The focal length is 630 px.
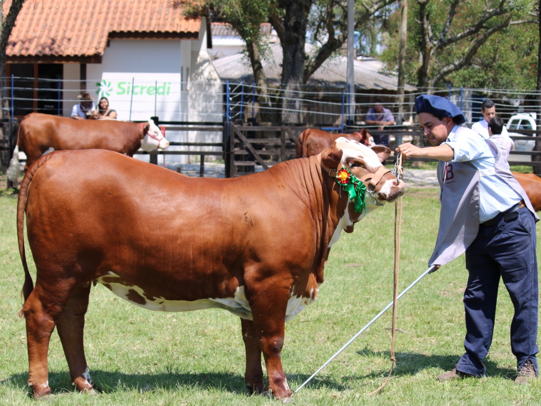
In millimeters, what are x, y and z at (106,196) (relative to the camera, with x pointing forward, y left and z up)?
(4018, 1048, 40)

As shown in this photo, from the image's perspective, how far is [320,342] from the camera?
5725 mm

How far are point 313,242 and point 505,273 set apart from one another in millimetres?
1645

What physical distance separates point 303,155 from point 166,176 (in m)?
10.4

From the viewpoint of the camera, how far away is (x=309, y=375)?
494cm

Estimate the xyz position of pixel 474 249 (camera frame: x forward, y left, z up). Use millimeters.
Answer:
(4982, -1612, -369)

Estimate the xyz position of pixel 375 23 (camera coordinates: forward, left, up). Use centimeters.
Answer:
(3391, -567, 970)

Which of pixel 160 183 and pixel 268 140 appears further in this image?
pixel 268 140

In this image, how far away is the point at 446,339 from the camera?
588 cm

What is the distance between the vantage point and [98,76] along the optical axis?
838 inches

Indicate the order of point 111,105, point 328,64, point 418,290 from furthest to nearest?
point 328,64 > point 111,105 > point 418,290

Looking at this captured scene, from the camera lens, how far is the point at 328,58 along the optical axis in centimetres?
3352

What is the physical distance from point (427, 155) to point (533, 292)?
145 centimetres

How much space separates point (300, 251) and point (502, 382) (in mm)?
2015

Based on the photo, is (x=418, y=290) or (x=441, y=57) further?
(x=441, y=57)

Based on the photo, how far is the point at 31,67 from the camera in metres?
23.5

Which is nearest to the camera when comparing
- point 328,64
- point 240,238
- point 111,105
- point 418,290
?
point 240,238

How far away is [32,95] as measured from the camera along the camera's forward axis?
76.1 ft

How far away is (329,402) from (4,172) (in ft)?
50.5

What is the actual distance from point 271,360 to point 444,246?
1.74 meters

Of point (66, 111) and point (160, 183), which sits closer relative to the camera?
point (160, 183)

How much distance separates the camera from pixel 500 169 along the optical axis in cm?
497

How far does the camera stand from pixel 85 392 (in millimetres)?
4340
